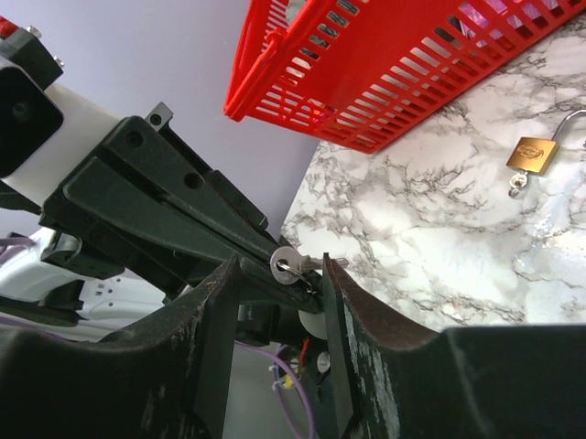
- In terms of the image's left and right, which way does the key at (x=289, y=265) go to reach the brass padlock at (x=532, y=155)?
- right
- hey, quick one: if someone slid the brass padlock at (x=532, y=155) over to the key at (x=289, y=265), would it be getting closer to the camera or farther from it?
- closer
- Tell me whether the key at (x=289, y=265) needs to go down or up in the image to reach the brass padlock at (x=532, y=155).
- up
